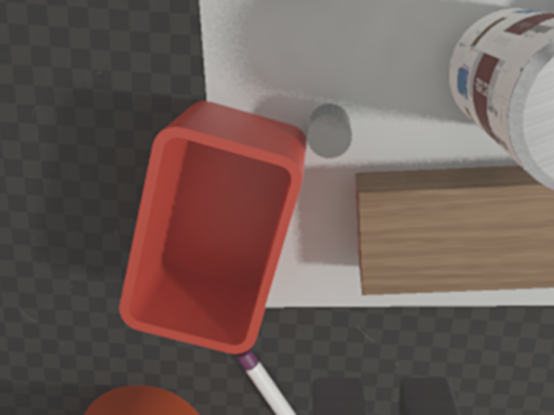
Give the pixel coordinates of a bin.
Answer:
[212, 225]

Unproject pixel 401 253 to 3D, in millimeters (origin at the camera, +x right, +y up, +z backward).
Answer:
(69, -25, -318)

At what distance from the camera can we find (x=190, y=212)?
357 mm

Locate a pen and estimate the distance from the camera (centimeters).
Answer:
(273,394), 39.2 centimeters

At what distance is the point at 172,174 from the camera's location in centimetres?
31.9

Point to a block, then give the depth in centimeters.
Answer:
(478, 232), 30.9 centimeters

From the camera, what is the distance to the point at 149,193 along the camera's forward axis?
0.936 ft

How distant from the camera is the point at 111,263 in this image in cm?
37.7

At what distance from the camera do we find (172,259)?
369 millimetres

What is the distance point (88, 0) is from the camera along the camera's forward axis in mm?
321

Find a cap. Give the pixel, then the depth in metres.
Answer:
(329, 131), 0.302 metres

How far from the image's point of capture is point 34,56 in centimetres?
33.4

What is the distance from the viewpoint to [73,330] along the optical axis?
39.7 cm

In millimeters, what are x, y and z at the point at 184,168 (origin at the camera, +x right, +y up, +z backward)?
(-54, 23, -347)
